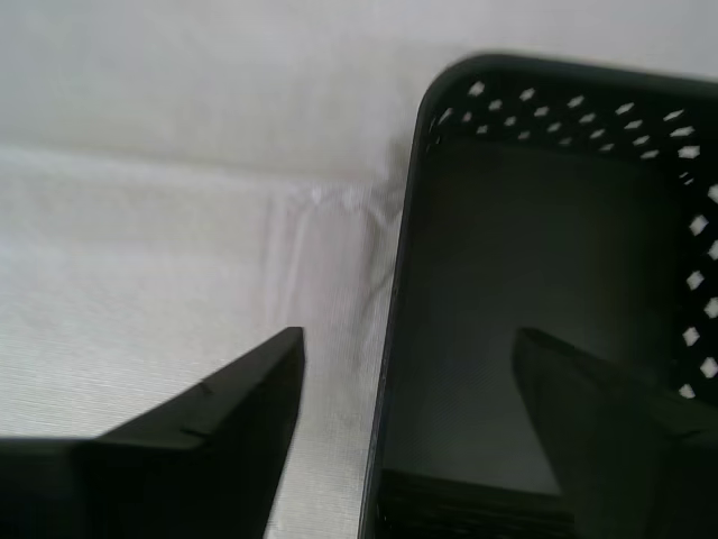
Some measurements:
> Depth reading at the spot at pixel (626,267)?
~0.198 m
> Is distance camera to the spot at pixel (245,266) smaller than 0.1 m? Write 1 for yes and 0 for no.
0
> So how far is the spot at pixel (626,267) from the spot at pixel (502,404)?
~0.085 m
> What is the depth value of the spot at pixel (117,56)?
~0.213 m
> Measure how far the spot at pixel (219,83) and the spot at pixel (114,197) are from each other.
~0.073 m
